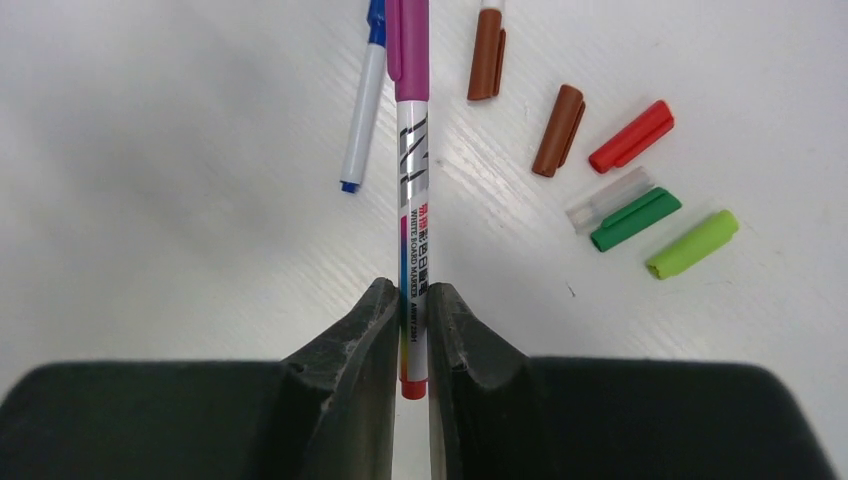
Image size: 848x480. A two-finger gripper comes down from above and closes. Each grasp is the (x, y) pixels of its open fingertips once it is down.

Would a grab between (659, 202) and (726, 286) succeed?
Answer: No

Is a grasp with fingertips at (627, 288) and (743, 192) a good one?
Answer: Yes

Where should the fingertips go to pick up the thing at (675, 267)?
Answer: [[611, 295], [762, 186]]

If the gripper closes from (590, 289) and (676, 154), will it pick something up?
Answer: No

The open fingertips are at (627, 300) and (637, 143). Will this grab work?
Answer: No

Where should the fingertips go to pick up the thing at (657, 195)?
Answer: [[576, 254], [673, 174]]

